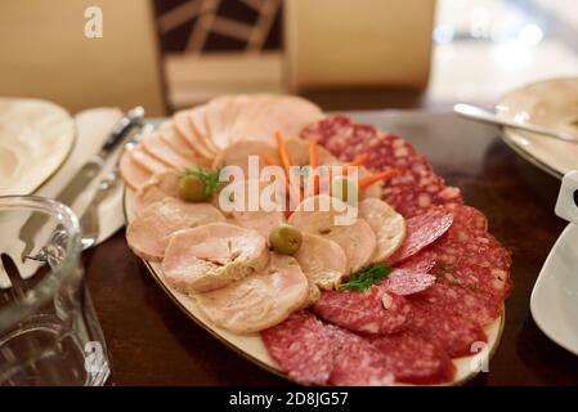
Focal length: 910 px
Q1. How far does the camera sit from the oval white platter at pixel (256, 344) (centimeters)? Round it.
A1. 59 cm

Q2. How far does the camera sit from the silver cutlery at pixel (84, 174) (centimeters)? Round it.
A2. 79 cm

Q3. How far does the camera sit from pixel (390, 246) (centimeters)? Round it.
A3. 65 cm

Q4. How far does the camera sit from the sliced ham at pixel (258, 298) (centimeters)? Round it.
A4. 61 cm

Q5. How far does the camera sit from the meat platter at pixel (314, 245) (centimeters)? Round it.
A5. 65 cm

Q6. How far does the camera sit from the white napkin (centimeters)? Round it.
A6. 82 cm

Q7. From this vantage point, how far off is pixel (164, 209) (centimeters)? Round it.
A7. 69 cm

